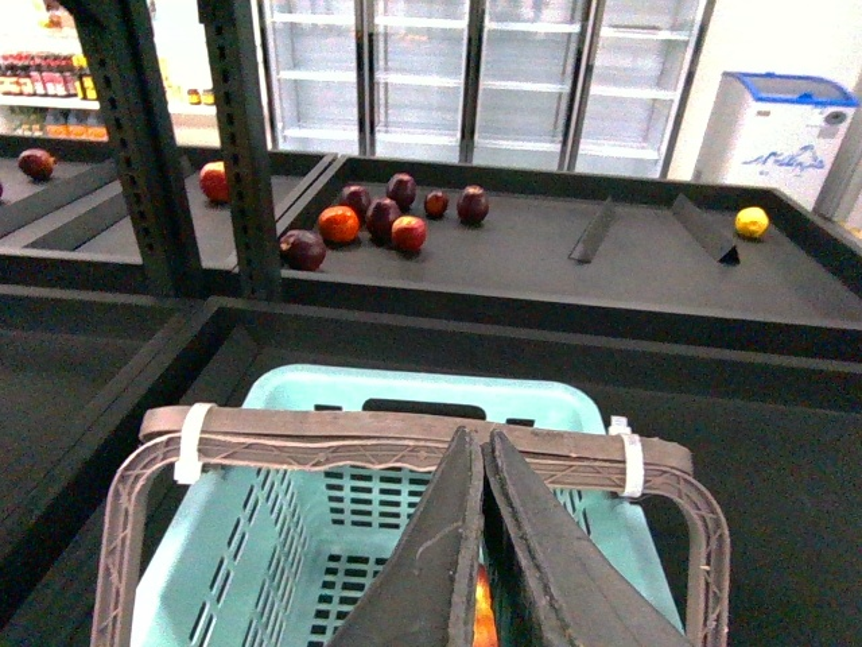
6.3 inches of clearance, enough for the apple at pixel [408, 229]? (Y/N)
Answer:
Y
nearer the camera? the basket at pixel [267, 556] or the apple at pixel [408, 229]
Answer:
The basket
How much distance lies between the apple at pixel [408, 229] and the basket at pixel [267, 556], point to point? Spell it out.
Answer:
Thirty-three inches
